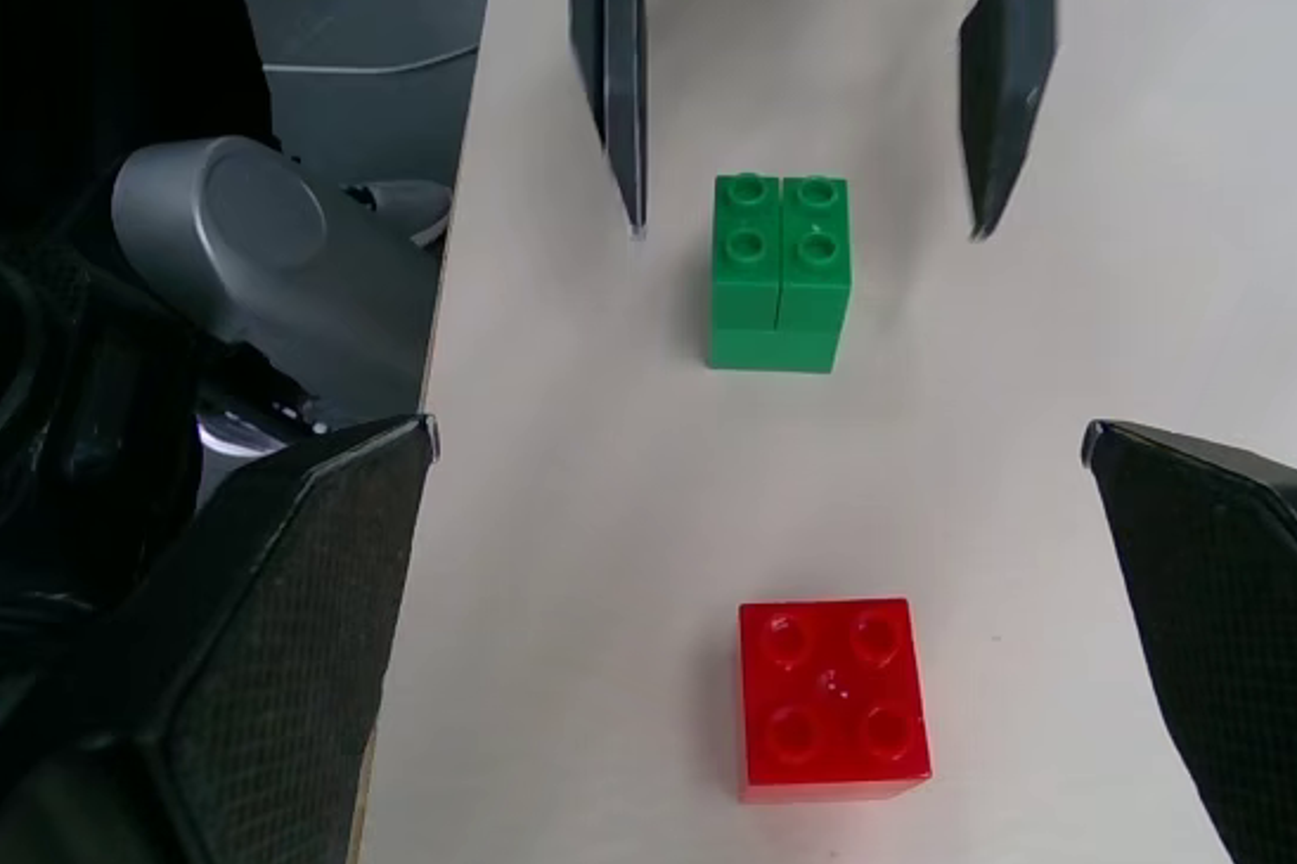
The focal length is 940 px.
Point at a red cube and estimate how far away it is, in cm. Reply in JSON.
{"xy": [829, 692], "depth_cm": 16.0}
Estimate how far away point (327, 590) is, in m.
0.073
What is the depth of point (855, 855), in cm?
18.0
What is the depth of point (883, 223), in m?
0.254
